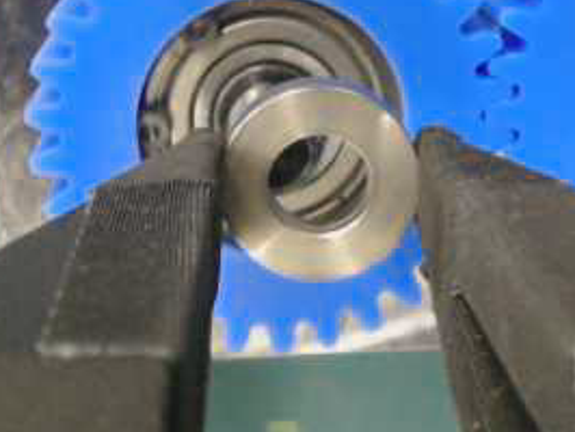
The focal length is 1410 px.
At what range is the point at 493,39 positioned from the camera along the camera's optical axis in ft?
0.600

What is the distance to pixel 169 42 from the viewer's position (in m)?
0.182

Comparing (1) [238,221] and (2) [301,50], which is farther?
(2) [301,50]

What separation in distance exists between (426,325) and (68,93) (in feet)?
0.271

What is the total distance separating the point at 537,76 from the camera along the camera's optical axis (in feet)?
0.606

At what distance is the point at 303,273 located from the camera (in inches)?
6.49

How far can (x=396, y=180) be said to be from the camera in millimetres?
161

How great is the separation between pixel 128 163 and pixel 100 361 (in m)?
0.096

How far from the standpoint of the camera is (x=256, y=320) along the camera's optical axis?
0.193m

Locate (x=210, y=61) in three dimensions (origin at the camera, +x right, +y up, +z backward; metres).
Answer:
(-0.010, 0.020, -0.184)

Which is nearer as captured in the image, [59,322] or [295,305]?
[59,322]

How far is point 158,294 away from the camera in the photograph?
0.105 m

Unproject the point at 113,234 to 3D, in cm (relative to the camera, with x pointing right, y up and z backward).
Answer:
(-1.4, -0.2, -11.5)

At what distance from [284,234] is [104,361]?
7.3 cm

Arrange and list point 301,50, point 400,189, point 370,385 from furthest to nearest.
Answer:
point 370,385 → point 301,50 → point 400,189

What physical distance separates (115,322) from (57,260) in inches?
0.52

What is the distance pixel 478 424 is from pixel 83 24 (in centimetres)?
7.9

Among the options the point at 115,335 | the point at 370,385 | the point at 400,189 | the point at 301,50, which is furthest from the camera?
the point at 370,385

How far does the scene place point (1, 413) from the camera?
0.083 m

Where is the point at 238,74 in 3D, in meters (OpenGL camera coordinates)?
(-0.006, 0.019, -0.183)

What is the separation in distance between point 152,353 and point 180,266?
0.052 ft

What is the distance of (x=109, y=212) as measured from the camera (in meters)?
0.121

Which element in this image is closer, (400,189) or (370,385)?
(400,189)
